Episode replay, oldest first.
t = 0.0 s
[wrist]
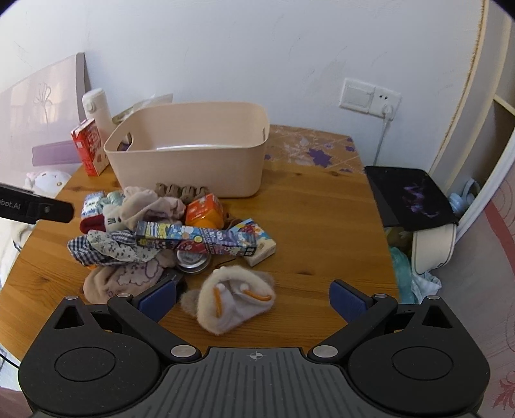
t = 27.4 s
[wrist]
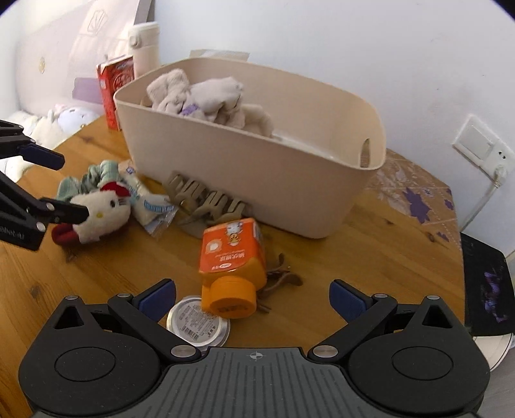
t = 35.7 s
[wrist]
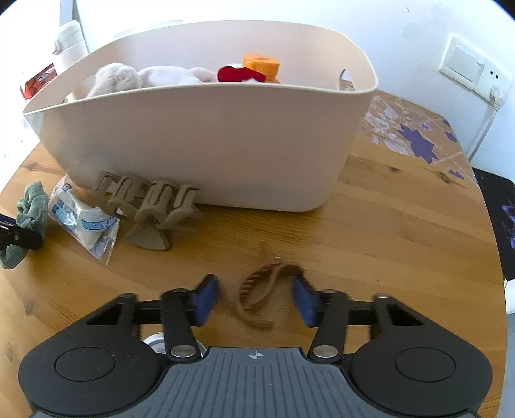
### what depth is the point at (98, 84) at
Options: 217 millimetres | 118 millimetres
118 millimetres

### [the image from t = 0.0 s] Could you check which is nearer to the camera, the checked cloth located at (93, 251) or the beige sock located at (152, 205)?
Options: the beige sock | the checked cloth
the checked cloth

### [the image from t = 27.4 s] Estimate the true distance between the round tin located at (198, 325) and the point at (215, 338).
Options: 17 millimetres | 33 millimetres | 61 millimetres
17 millimetres

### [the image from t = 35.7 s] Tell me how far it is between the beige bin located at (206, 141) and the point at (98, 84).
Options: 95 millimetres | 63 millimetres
95 millimetres

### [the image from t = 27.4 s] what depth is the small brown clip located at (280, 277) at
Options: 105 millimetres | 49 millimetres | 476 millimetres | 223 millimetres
223 millimetres

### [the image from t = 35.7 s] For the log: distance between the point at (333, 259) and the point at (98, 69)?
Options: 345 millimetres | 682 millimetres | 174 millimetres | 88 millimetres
345 millimetres

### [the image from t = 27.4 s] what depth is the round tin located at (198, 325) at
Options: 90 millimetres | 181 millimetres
181 millimetres

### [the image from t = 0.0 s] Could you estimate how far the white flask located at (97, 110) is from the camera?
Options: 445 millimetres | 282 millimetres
445 millimetres

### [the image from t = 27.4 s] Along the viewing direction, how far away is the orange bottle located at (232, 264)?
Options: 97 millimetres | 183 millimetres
183 millimetres

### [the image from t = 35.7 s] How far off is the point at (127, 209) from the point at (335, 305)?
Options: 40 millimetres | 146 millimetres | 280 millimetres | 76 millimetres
146 millimetres

